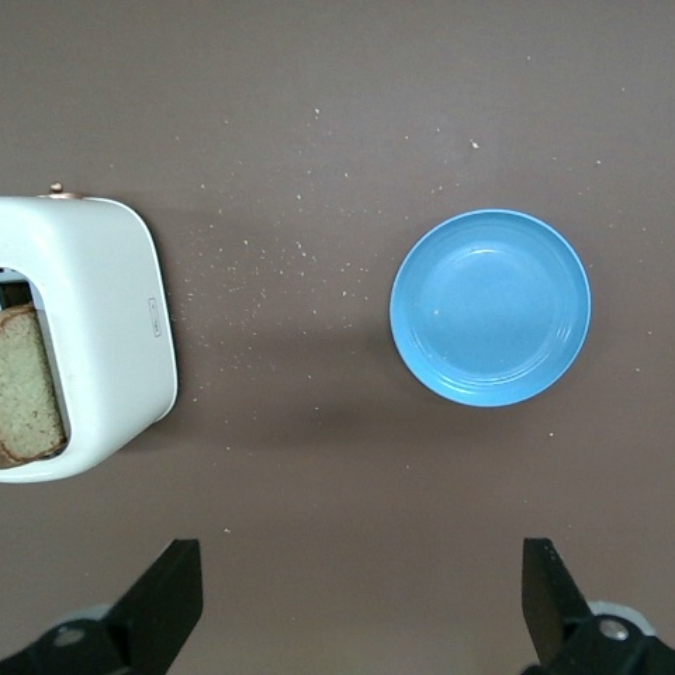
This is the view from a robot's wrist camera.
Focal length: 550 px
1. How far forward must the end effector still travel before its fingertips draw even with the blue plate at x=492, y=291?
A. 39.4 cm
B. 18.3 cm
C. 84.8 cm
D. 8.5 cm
A
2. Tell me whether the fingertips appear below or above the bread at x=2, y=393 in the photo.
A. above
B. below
B
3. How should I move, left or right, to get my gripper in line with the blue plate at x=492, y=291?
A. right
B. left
A
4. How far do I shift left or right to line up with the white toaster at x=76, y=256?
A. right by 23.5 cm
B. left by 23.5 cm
B
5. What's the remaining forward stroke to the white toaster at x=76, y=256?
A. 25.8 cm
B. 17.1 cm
A
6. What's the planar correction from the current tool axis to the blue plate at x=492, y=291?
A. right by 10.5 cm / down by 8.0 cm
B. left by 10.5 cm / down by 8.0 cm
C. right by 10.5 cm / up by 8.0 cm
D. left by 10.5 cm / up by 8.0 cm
C
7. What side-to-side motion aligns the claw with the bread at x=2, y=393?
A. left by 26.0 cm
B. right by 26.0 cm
A
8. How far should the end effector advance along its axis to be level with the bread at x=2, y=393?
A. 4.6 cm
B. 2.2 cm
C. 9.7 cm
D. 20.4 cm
D
